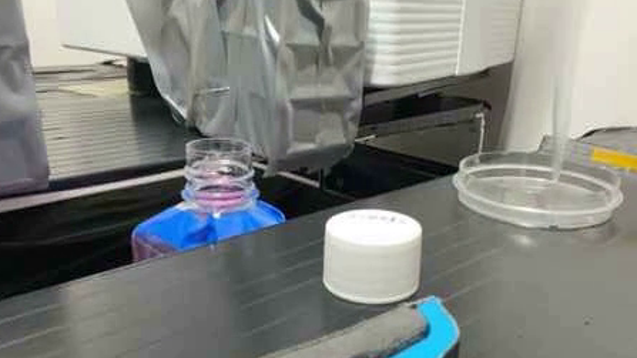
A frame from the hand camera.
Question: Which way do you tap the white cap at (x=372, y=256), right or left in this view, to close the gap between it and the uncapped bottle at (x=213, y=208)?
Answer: left

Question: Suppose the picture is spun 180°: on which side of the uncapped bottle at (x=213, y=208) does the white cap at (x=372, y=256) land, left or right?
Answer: left

